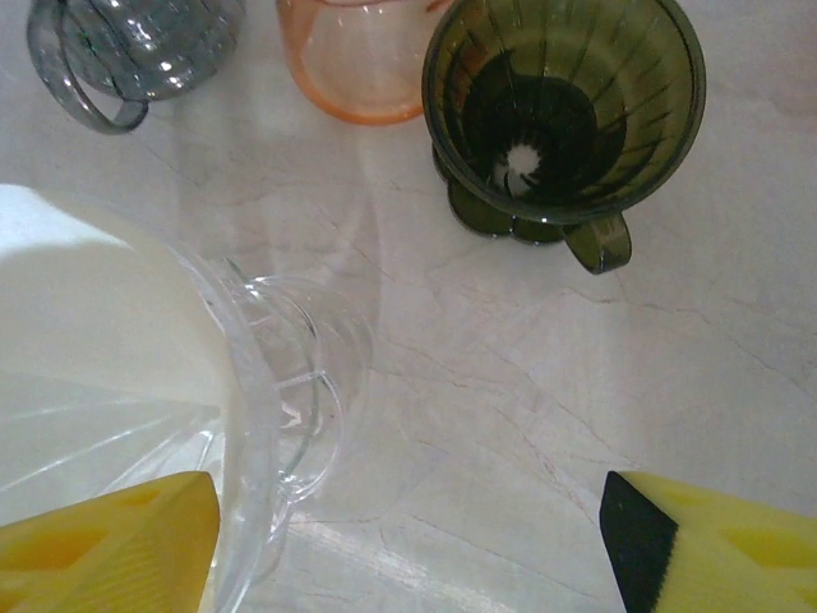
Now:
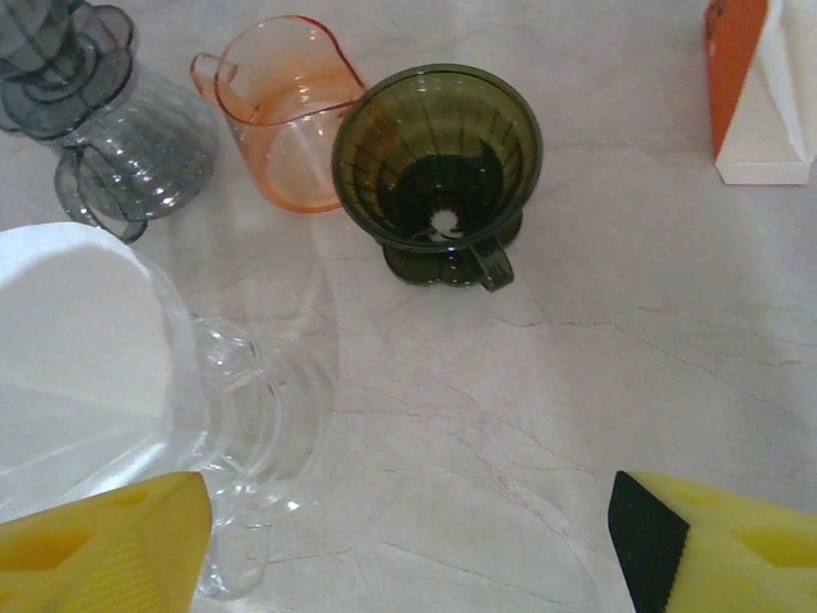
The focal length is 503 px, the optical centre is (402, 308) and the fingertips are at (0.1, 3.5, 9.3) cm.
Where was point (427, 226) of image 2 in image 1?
[503, 163]
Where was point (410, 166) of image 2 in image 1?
[504, 86]
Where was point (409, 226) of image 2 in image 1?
[486, 163]
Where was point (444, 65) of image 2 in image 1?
out of view
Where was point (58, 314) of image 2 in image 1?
[64, 301]
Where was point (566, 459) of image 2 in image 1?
[621, 454]
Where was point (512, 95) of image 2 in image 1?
[680, 22]
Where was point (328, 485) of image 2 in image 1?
[356, 450]
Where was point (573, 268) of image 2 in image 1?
[665, 242]
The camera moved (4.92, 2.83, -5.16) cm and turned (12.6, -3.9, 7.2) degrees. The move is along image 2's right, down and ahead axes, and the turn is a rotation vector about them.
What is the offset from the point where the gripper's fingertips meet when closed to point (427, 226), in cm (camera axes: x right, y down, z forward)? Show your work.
Match in image 1: (503, 163)
Lens distortion: small
Corrected for the turn = (503, 163) rotated by (-12.6, 3.9, -7.2) degrees = (523, 263)
Disparity in x = 523 - 427 = 96 px
Pixels from centre = 523 - 402 = 121 px
Depth = (focal length · move right - pixels from centre · move ahead) / disparity = (503 · 4.92 - 121 · (-5.16)) / 96 = (2474.76 - (-624.36)) / 96 = 3099.12 / 96 = 32.3 cm
Right of the camera = (x - centre x) · depth / focal length = (427 - 402) · 32.3 / 503 = 1.6 cm
Down from the camera = (y - centre y) · depth / focal length = (226 - 308) · 32.3 / 503 = -5.3 cm
From the fingertips = (right, down, depth) - fingertips = (1.6, -5.3, 32.3) - (0.1, 3.5, 9.3) = (1.5, -8.8, 23.0) cm
Is that point where the fingertips would close? no
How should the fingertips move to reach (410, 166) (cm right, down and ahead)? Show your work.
Match in image 1: (504, 86)
Lens distortion: small
Corrected for the turn = (504, 86) rotated by (-12.6, 3.9, -7.2) degrees = (511, 194)
Disparity in x = 511 - 410 = 101 px
Pixels from centre = 511 - 402 = 109 px
Depth = (focal length · move right - pixels from centre · move ahead) / disparity = (503 · 4.92 - 109 · (-5.16)) / 101 = (2474.76 - (-562.44)) / 101 = 3037.2 / 101 = 30.1 cm
Right of the camera = (x - centre x) · depth / focal length = (410 - 402) · 30.1 / 503 = 0.5 cm
Down from the camera = (y - centre y) · depth / focal length = (166 - 308) · 30.1 / 503 = -8.5 cm
From the fingertips = (right, down, depth) - fingertips = (0.5, -8.5, 30.1) - (0.1, 3.5, 9.3) = (0.4, -12.0, 20.8) cm
Is that point where the fingertips would close? no
